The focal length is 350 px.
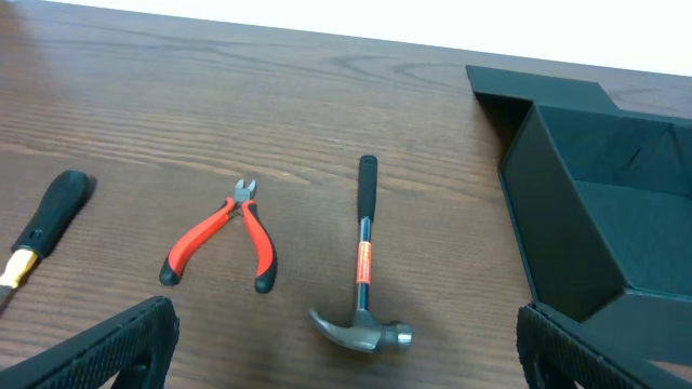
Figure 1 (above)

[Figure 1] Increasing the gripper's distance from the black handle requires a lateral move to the right.
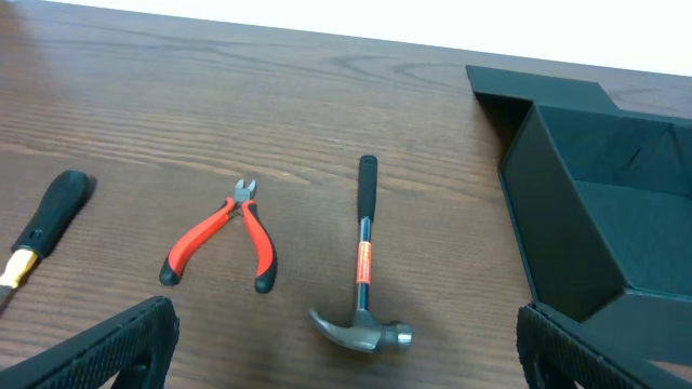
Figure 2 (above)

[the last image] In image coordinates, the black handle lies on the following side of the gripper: left.
